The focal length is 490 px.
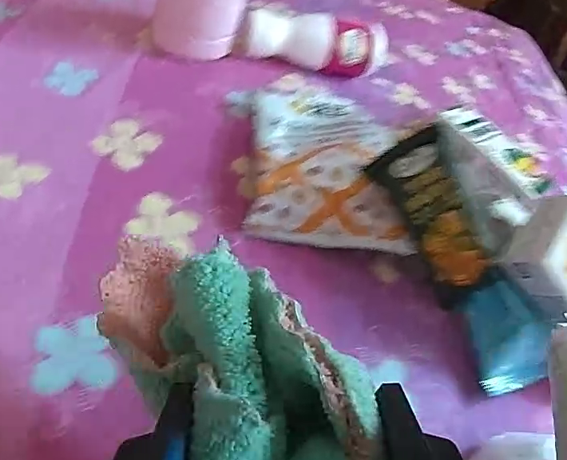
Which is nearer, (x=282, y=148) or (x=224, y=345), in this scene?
(x=224, y=345)

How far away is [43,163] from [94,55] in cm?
12.5

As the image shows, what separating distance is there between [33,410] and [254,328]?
11.0 cm

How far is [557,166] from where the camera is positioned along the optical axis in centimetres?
44.7

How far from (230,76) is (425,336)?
232mm

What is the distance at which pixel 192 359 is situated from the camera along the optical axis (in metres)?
0.114

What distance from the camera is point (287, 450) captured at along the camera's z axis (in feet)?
0.334

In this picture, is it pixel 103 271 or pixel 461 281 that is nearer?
pixel 103 271

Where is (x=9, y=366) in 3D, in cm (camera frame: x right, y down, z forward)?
(-11.0, 5.3, 17.0)

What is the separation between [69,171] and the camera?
248 mm

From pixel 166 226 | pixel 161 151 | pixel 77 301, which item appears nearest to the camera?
pixel 77 301

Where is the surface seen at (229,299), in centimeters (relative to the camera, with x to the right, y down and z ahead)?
(-1.3, 1.7, 11.7)

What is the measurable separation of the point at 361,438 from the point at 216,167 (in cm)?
20.9

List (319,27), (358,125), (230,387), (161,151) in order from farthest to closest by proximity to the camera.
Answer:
(319,27) > (358,125) > (161,151) > (230,387)

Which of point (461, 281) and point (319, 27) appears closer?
point (461, 281)

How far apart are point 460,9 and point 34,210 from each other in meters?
0.765

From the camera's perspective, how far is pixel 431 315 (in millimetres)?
256

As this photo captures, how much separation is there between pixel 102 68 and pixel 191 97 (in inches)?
2.77

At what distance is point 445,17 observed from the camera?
0.665m

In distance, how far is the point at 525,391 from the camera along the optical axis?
0.787 feet

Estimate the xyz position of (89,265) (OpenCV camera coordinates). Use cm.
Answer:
(-8.9, 1.5, 21.3)

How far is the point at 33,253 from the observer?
208mm

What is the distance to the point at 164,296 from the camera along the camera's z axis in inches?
5.05
